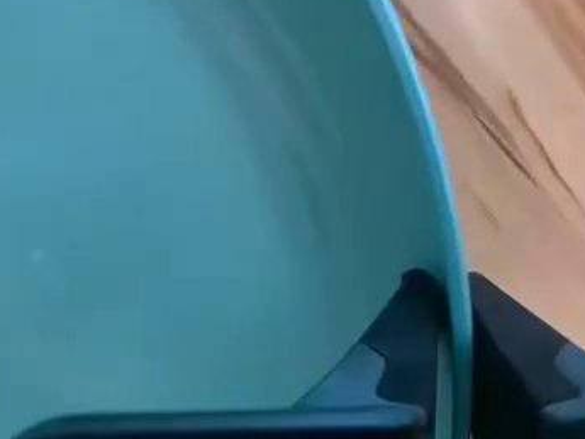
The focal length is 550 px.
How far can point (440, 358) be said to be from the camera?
74mm

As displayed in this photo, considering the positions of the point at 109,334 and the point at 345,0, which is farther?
the point at 109,334

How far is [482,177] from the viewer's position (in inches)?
4.57

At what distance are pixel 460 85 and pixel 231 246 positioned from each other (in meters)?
0.061

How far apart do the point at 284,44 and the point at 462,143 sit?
4.2 cm

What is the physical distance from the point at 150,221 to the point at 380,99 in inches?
2.40

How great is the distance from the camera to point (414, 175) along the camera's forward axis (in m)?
0.102

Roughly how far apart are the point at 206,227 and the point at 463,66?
66 mm

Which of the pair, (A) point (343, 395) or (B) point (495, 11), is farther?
(B) point (495, 11)

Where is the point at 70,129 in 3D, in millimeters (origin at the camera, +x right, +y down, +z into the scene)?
(-48, -20, 133)

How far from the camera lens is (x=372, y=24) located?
0.325ft

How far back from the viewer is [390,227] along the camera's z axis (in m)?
0.109

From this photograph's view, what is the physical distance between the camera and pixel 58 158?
0.443 ft

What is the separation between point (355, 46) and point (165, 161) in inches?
2.00

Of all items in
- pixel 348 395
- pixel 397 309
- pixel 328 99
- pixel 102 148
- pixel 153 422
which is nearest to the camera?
pixel 153 422

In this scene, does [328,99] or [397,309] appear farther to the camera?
[328,99]

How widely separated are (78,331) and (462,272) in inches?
3.79

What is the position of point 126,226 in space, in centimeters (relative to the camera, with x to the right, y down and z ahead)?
(-3.7, 0.1, 13.5)

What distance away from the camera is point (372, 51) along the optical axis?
0.331ft

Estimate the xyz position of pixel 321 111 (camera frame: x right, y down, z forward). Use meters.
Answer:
(0.006, -0.022, 0.112)

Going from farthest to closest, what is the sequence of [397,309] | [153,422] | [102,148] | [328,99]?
1. [102,148]
2. [328,99]
3. [397,309]
4. [153,422]

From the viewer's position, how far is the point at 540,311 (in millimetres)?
121

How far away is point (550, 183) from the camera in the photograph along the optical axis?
0.363ft
